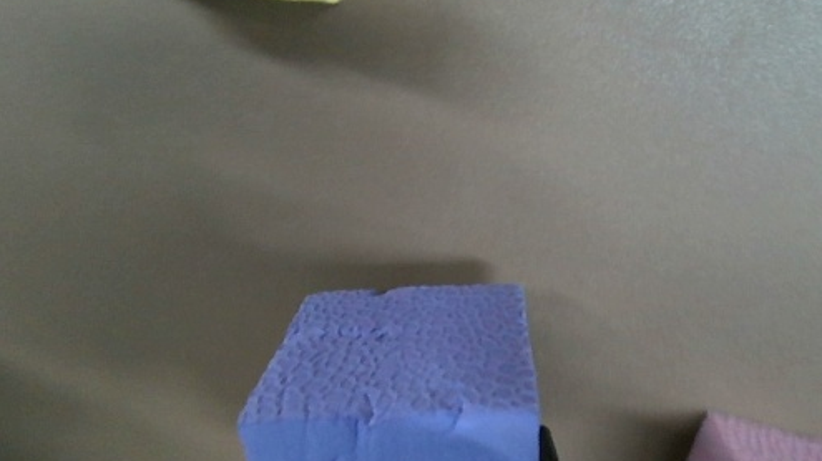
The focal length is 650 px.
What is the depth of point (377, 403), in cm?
11.8
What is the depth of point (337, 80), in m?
0.173
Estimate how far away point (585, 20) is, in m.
0.164
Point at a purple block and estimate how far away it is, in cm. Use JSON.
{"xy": [389, 420], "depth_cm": 11.4}
